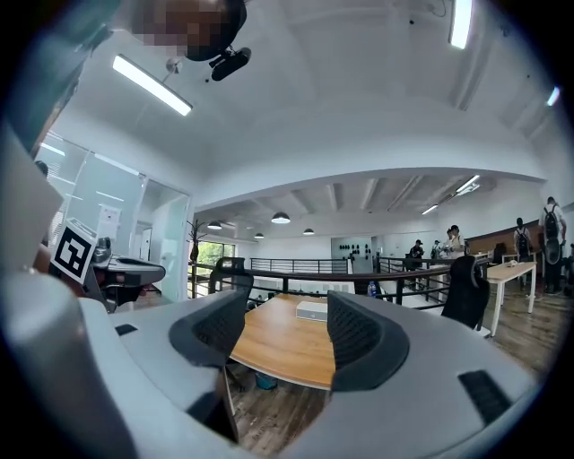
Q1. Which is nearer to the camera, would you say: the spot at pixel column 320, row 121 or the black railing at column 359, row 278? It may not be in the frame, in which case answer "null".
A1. The black railing at column 359, row 278.

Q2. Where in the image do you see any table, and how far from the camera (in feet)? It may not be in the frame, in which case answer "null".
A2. column 268, row 345, 1.8 ft

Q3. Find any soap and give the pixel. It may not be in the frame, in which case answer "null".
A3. null

